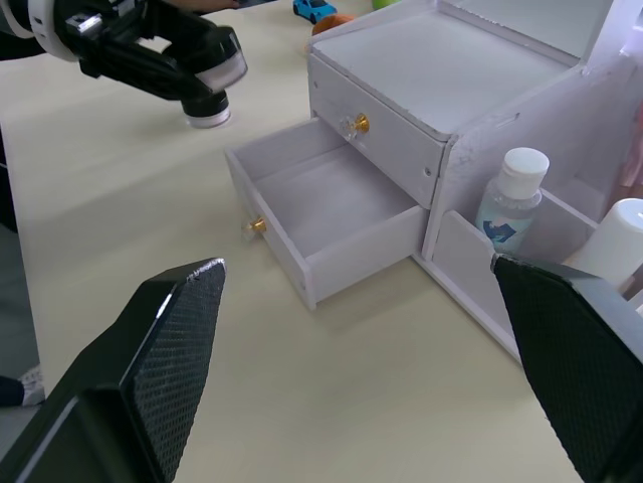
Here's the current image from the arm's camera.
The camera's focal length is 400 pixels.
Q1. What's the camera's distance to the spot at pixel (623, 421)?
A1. Somewhere near 2.4 in.

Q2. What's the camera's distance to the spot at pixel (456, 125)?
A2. Somewhere near 8.8 in.

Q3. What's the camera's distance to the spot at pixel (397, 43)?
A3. Somewhere near 11.9 in.

